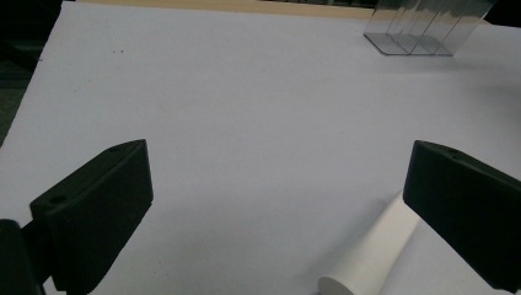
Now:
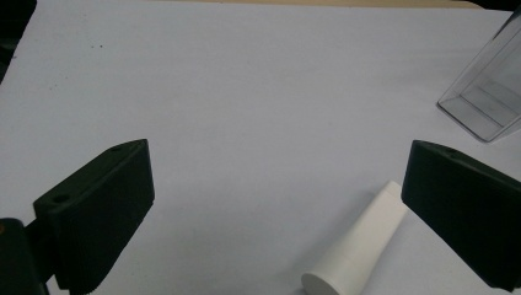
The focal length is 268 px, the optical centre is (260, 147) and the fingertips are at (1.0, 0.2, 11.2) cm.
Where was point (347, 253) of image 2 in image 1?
[363, 259]
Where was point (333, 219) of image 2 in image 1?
[347, 226]
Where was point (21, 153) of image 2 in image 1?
[47, 152]
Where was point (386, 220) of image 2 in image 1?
[399, 228]
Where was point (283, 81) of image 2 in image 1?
[296, 90]
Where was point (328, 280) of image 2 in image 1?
[346, 284]
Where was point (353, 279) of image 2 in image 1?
[369, 284]
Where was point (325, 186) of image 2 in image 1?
[338, 193]
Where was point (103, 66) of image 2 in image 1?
[124, 71]
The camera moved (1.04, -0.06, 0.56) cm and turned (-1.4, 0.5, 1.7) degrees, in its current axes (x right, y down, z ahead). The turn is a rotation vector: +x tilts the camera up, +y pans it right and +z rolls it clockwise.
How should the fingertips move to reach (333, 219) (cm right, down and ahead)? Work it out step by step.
Match in image 1: (347, 226)
Lens distortion: small
With the camera's turn undone = (347, 226) rotated by (1.4, -0.5, -1.7) degrees = (346, 216)
Parallax in x = 346 − 333 = 13 px
Pixels from centre = 346 − 260 = 86 px
Depth = (focal length × move right − pixels from centre × move ahead) ÷ parallax = (268 × 1.04 − 86 × 0.56) ÷ 13 = (278.72 − 48.16) ÷ 13 = 230.56 ÷ 13 = 17.7 cm
Right of the camera = (x − centre x) × depth ÷ focal length = (333 − 260) × 17.7 ÷ 268 = 4.8 cm
Down from the camera = (y − centre y) × depth ÷ focal length = (219 − 147) × 17.7 ÷ 268 = 4.8 cm
From the fingertips = (right, down, depth) − fingertips = (4.8, 4.8, 17.7) − (1.0, 0.2, 11.2) = (3.8, 4.6, 6.5) cm
Between the fingers? no
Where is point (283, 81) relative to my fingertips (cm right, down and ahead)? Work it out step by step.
Match in image 1: (296, 90)
Lens distortion: small
With the camera's turn undone = (296, 90) rotated by (1.4, -0.5, -1.7) degrees = (292, 82)
Parallax in x = 292 − 283 = 9 px, too small to triangulate
Estimated depth ≈ 26.2 cm
Right of the camera = (x − centre x) × depth ÷ focal length = (283 − 260) × 26.2 ÷ 268 = 2.2 cm
Down from the camera = (y − centre y) × depth ÷ focal length = (81 − 147) × 26.2 ÷ 268 = -6.5 cm
From the fingertips = (right, down, depth) − fingertips = (2.2, -6.5, 26.2) − (1.0, 0.2, 11.2) = (1.2, -6.7, 15.0) cm
Between the fingers? no
